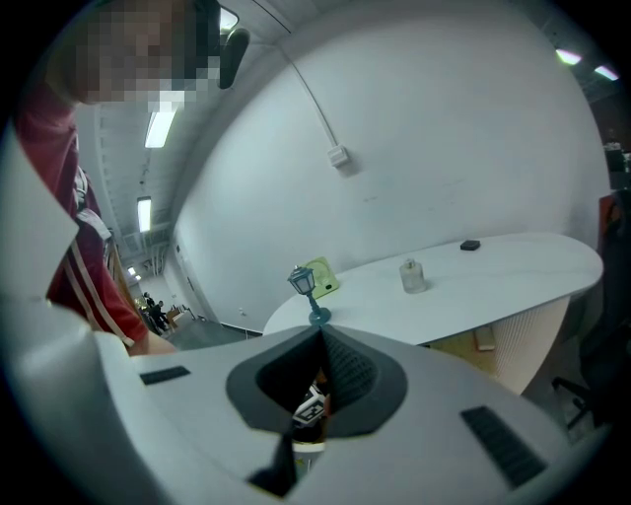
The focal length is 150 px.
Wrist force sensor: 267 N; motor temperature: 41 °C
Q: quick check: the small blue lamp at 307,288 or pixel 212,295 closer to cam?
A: the small blue lamp at 307,288
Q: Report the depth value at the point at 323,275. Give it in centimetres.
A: about 68.4 centimeters
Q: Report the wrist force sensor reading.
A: The wrist force sensor reads 267 N.
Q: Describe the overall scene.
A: A white oval table with a few small items on it stands by a plain white wall in a large indoor space with ceiling lights. A person in red clothing with pale stripes is on the left, and part of a dark chair is visible on the right. Pale gripper or device parts fill the bottom of the view.
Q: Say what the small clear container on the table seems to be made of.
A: It seems to be made of clear glass or plastic.
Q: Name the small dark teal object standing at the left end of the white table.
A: A miniature street lamp
